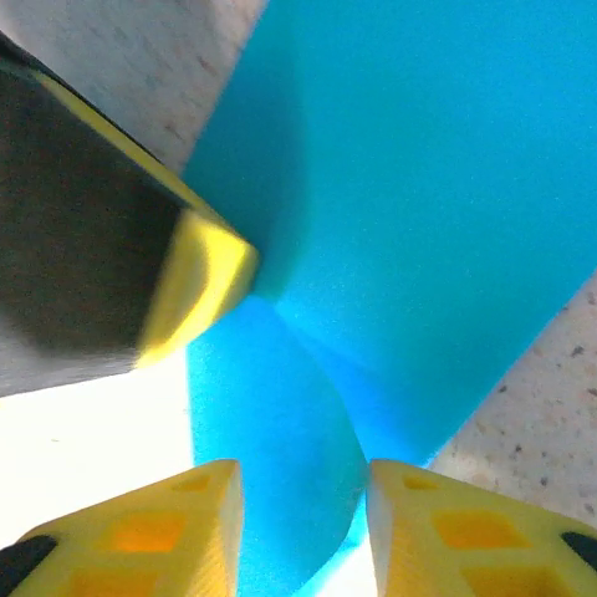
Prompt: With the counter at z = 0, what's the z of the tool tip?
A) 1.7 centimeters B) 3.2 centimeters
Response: B

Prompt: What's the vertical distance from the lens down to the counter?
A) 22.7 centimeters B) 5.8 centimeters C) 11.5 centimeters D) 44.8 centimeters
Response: C

